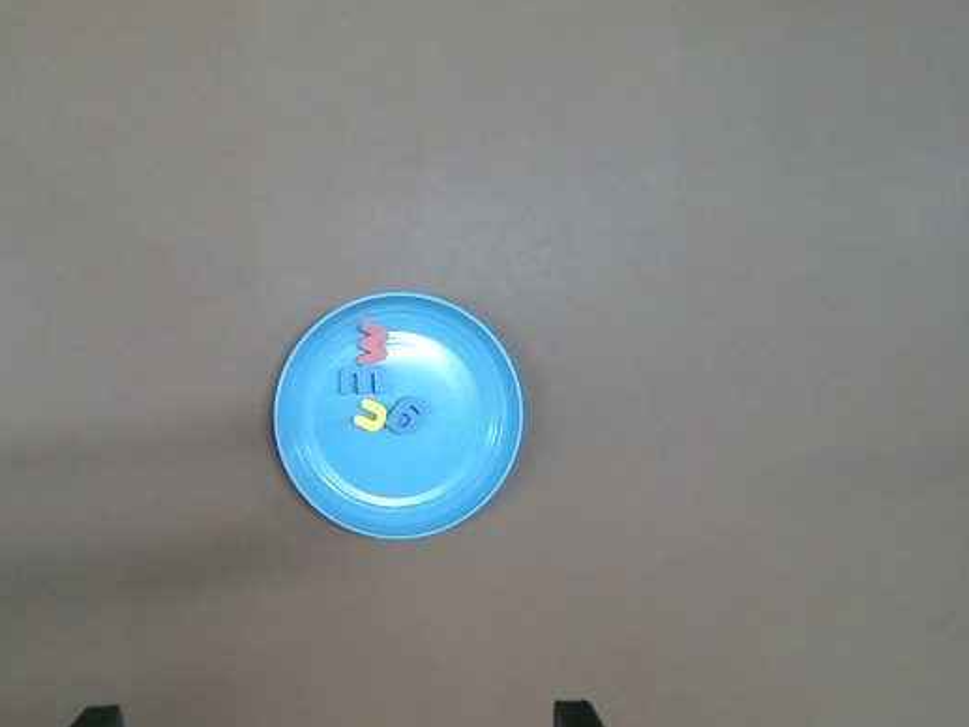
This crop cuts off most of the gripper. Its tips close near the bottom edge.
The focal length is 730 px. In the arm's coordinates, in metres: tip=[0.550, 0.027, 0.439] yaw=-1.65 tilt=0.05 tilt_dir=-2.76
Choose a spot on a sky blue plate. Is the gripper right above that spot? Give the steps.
Sky blue plate: pixel (443, 474)
Going straight down, the gripper lands at: (360, 437)
Gap right in the image ≈ 0.068 m
Gap up in the image ≈ -0.033 m
Image right, in the arm's axes = (cos(yaw), sin(yaw)) = (cos(-1.65), sin(-1.65)) = (-0.079, -0.997)
Image up, in the arm's axes = (-sin(yaw), cos(yaw)) = (0.997, -0.079)
Move = gap right × image right + gap up × image up = 0.068 × (-0.079, -0.997) + (-0.033) × (0.997, -0.079) = (-0.038, -0.065) m
Target = tip + move = (0.550, 0.027) + (-0.038, -0.065) = (0.512, -0.038) m
Length of the move = √((-0.038)² + (-0.065)²) = 0.075 m
Lined up (within 0.02 m)? 0.075 ≥ 0.02, so no
